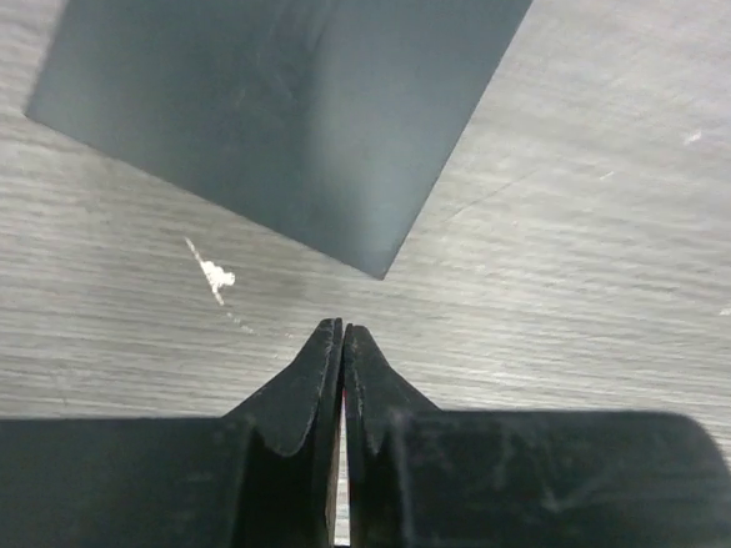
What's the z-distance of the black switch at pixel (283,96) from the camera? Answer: Roughly 0.161 meters from the viewpoint.
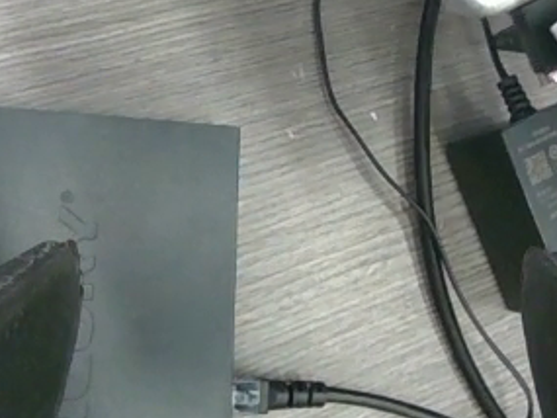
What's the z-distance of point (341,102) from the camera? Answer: Roughly 0.314 meters from the viewpoint.
